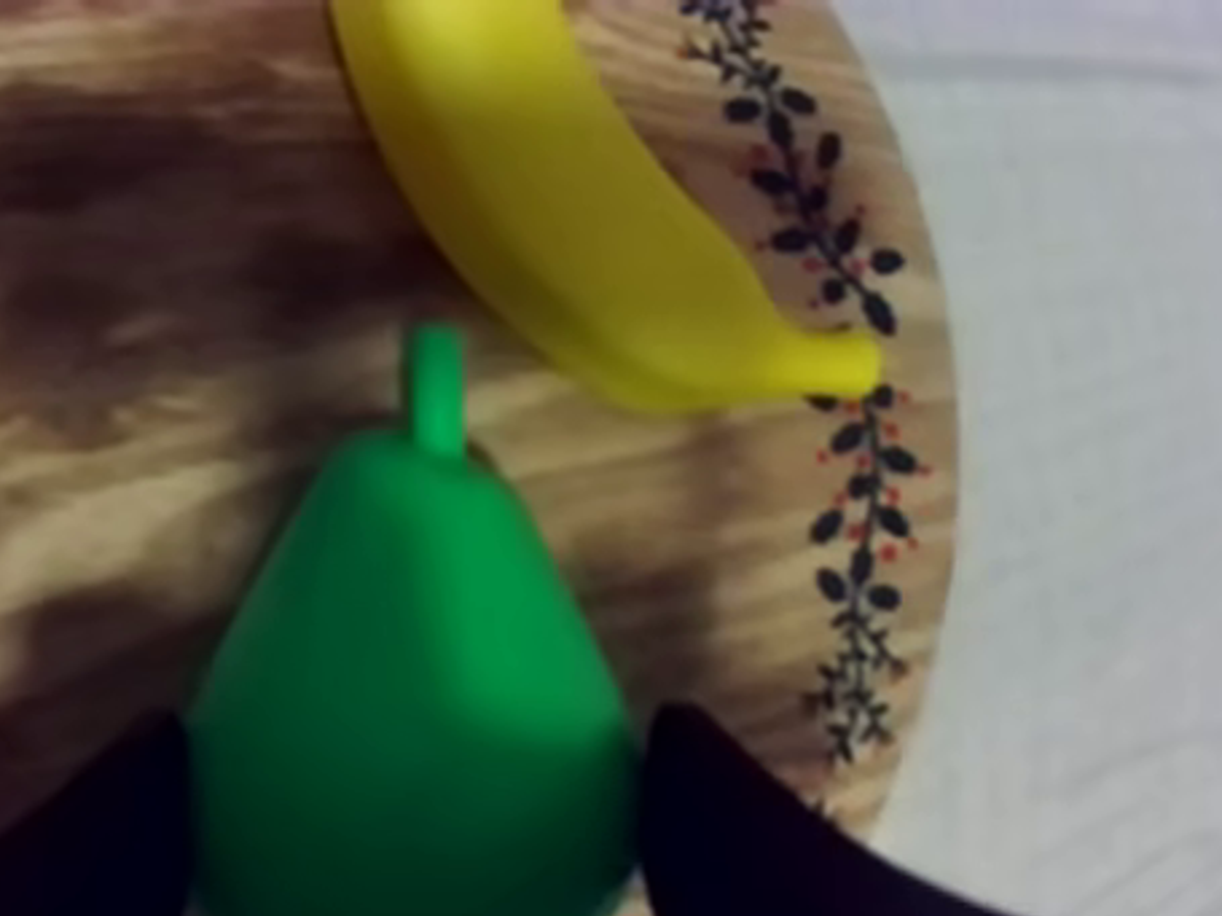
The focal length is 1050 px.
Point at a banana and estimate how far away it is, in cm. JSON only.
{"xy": [576, 213], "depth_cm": 13.5}
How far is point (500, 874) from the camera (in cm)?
11.2
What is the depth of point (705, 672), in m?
0.17
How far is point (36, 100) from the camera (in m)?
0.15
